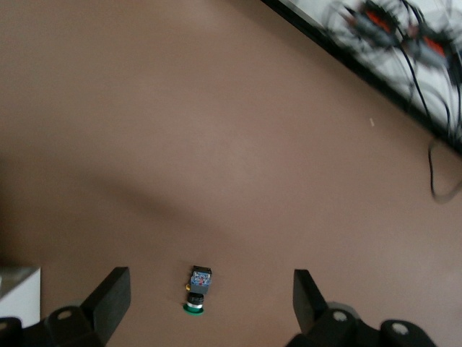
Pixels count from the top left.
Is there a green button in this image? yes
